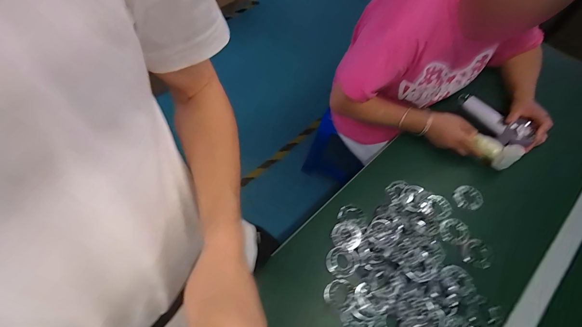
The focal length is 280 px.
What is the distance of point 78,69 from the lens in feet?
0.554

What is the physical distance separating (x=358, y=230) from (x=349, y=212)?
0.153 feet

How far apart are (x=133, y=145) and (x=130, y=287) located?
14.0 cm

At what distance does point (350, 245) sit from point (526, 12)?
71.7 centimetres

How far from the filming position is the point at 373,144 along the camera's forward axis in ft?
3.010

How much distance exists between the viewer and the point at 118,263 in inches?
9.56

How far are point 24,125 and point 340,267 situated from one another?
54.0cm

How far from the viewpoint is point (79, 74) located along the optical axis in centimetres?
17.0

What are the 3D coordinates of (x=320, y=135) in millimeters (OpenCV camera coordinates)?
(156, -151, 1488)

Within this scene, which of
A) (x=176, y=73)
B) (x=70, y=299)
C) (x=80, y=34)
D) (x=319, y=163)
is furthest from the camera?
(x=319, y=163)

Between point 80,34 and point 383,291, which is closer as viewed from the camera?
point 80,34

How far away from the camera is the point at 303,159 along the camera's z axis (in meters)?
1.526

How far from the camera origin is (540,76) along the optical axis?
103.2 cm

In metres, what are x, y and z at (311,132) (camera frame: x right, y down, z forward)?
(0.113, -0.165, 1.504)

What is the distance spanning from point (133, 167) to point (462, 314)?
611 mm

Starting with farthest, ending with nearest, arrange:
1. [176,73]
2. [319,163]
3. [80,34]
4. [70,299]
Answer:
[319,163] → [176,73] → [70,299] → [80,34]

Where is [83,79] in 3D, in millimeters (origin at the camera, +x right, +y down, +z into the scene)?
(-129, -52, 172)

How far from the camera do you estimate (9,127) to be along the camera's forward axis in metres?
0.150

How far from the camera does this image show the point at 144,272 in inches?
10.65

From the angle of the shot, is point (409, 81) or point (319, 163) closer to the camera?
point (409, 81)

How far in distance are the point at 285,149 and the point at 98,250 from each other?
136.2cm

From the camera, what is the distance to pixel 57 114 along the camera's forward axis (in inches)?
6.55

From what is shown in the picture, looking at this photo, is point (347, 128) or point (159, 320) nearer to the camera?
point (159, 320)
